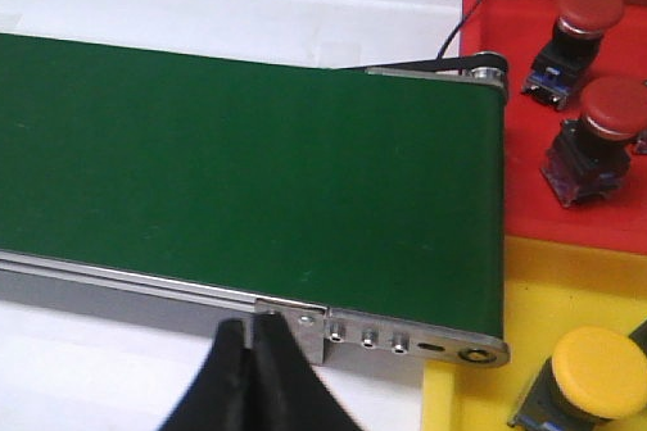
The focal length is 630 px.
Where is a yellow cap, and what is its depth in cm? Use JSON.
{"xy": [602, 372], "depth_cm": 25.6}
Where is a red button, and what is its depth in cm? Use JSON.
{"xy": [591, 7], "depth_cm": 37.2}
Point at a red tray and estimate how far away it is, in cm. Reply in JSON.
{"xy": [514, 19], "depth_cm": 48.1}
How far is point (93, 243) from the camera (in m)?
0.32
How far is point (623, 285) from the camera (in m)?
0.35
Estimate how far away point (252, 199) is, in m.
0.33
